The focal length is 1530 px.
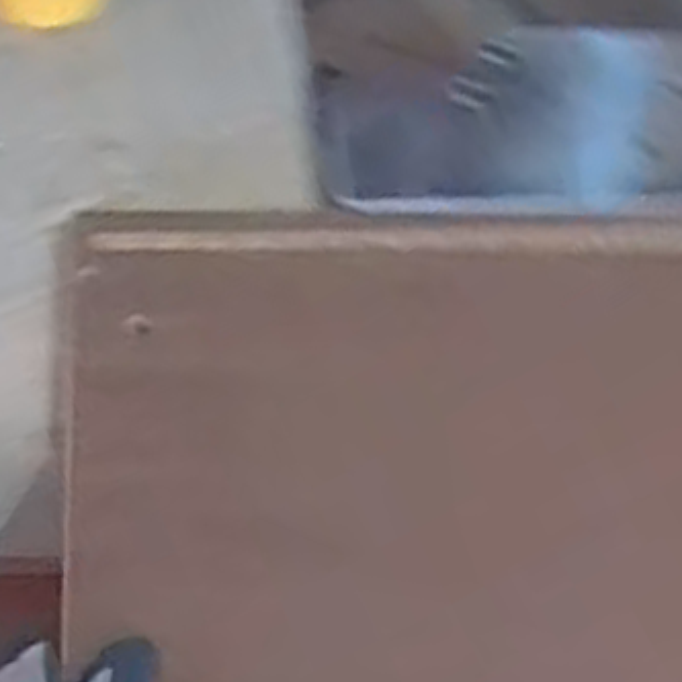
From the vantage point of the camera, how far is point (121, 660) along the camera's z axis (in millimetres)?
615

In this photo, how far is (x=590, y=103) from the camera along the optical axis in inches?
33.03

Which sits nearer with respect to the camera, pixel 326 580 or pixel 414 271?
pixel 326 580

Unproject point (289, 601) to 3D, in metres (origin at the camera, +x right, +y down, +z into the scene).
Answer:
(-0.022, 0.112, 0.653)

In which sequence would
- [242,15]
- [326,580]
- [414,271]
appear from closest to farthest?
[326,580]
[414,271]
[242,15]

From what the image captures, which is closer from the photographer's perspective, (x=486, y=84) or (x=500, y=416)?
(x=500, y=416)

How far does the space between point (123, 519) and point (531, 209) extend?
28.3 cm

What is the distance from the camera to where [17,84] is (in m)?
0.86

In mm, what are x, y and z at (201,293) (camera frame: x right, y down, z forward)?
(-69, -23, 758)

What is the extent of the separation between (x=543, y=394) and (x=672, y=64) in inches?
9.26

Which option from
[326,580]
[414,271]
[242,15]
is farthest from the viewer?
[242,15]

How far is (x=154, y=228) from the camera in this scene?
2.566ft

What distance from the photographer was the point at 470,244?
79.3 cm

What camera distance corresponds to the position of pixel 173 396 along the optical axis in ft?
2.37

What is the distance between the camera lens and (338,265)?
0.78 m

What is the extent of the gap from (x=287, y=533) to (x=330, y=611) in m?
0.04

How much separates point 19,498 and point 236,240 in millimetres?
171

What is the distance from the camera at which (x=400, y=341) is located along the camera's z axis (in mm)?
744

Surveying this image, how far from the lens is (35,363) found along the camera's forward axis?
2.375ft

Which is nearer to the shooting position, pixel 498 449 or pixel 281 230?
pixel 498 449

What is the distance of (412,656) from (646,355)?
0.21 metres

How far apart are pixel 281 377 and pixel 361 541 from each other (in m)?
0.10

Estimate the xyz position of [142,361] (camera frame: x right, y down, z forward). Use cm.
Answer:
(-9.6, 1.0, 73.1)
